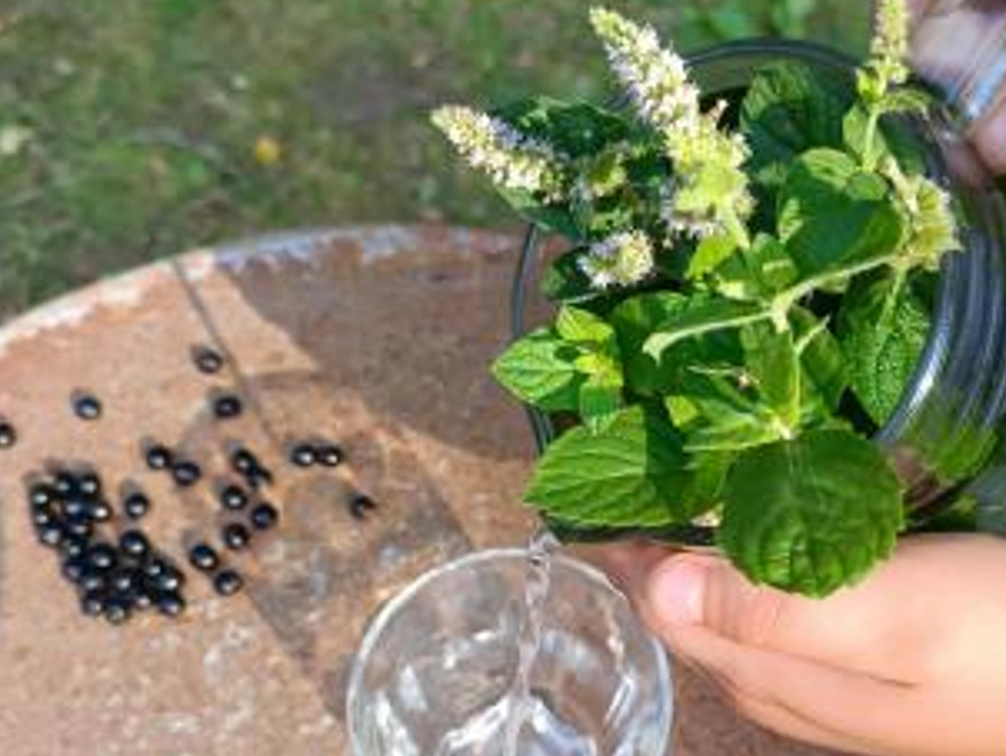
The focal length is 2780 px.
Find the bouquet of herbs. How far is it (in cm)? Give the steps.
Location: (721, 301)
Edges: (647, 28), (767, 581)
Span in the image = √((767 − 647)² + (581 − 28)²) = 566 px
True span ≈ 15.1 cm
Depth = focal length × true span / span in the image = 2780 × 15.1 / 566 = 74.2 cm
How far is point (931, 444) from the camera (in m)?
0.763
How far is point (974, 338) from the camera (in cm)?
76.1
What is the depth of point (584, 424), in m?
0.758
